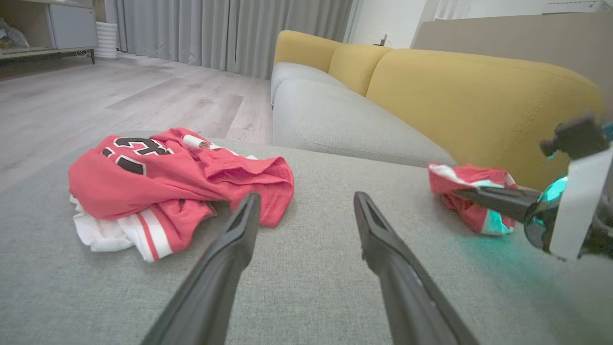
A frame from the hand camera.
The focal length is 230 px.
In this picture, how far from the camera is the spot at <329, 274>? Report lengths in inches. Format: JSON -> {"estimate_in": 8.0}
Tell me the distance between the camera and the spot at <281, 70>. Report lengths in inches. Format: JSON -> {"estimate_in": 77.9}
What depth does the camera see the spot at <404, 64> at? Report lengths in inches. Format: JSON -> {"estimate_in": 47.9}
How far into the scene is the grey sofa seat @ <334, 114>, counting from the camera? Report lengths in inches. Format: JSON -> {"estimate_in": 31.1}
